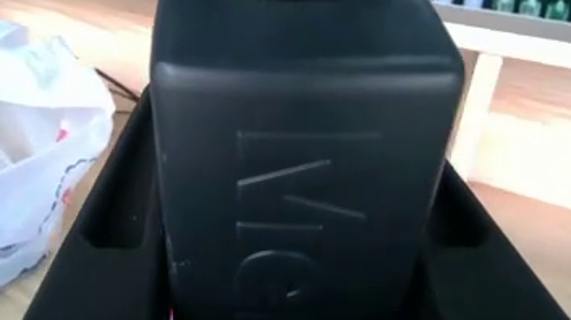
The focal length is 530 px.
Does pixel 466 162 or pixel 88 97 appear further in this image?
pixel 466 162

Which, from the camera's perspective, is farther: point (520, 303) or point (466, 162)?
point (466, 162)

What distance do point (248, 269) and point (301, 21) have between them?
3.5 cm

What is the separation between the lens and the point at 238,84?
59 millimetres

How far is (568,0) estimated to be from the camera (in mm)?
1747

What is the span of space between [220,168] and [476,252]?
0.044 meters

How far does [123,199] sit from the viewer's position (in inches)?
3.44

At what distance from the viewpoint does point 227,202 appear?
0.223ft

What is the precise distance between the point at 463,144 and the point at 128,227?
470 mm

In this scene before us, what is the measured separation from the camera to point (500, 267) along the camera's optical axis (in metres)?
0.083

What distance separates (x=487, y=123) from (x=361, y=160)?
0.464 metres

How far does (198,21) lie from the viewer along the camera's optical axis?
0.207ft

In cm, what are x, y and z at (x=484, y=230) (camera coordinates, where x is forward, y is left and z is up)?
(9.0, -3.2, -1.1)

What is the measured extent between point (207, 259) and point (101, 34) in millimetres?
615

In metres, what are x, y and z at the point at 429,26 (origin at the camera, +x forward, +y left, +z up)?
(0.067, -0.018, 0.017)

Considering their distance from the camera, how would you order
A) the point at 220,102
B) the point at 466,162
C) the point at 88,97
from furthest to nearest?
the point at 466,162 → the point at 88,97 → the point at 220,102

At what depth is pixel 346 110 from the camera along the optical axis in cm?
6.2

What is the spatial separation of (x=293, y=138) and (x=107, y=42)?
24.49 inches

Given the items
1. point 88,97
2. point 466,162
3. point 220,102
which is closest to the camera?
point 220,102

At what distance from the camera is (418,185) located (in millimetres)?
69

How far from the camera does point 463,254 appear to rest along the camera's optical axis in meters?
0.085

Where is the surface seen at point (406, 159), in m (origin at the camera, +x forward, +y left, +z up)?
(0.067, -0.015, 0.000)

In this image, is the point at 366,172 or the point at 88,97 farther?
the point at 88,97
